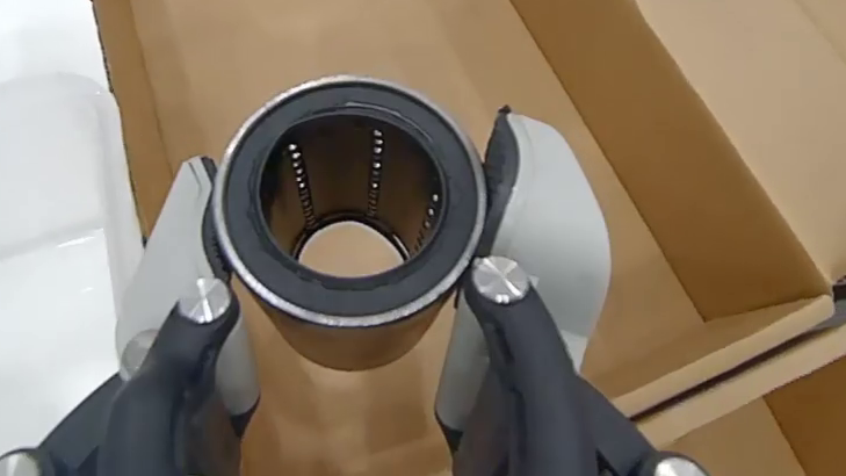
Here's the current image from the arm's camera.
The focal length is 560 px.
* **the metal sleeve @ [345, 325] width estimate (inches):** 2
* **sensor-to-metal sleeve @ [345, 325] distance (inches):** 4
